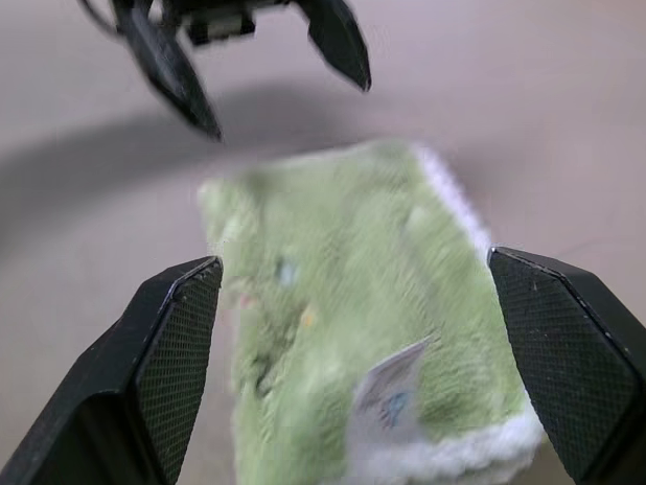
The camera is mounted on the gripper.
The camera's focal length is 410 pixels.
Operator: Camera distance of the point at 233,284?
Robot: About 176 millimetres.
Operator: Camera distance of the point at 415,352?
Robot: About 152 millimetres.
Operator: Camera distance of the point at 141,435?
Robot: About 60 millimetres.
